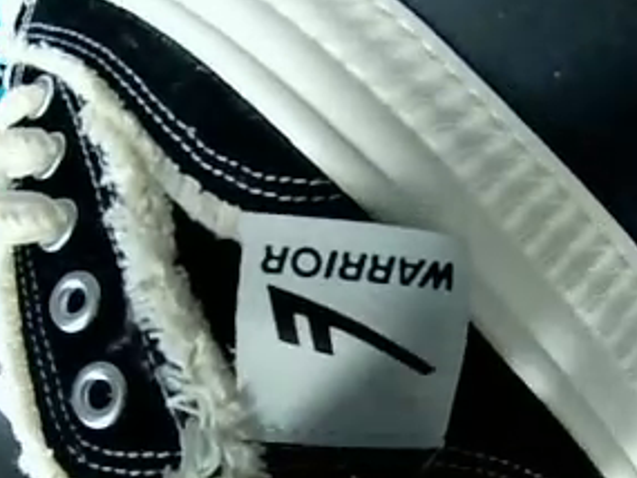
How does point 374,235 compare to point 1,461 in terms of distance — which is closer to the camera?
point 374,235

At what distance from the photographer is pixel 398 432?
6.9 cm

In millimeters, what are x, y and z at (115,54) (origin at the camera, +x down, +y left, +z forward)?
(-38, 41, 83)

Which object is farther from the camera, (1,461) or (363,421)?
(1,461)

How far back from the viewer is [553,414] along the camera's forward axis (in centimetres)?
6.7

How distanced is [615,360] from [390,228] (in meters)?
0.04

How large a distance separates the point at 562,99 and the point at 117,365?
0.09m

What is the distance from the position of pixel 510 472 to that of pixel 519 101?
0.212 ft

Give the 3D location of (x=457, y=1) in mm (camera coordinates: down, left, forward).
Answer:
(-40, -22, 68)

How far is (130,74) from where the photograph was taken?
82mm

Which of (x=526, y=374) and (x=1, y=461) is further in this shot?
(x=1, y=461)

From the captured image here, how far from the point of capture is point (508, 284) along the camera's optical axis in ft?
0.22

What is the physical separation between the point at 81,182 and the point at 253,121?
0.127 feet

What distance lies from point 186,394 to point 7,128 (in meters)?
0.08

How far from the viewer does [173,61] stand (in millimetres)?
80

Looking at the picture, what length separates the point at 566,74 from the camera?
0.06 metres

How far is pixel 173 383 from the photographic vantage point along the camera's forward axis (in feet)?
0.24

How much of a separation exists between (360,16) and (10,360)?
0.09 m

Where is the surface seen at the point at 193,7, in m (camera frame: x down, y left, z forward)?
(-0.042, 0.023, 0.075)

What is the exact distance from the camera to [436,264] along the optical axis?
68 millimetres

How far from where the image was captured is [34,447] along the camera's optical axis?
68 mm
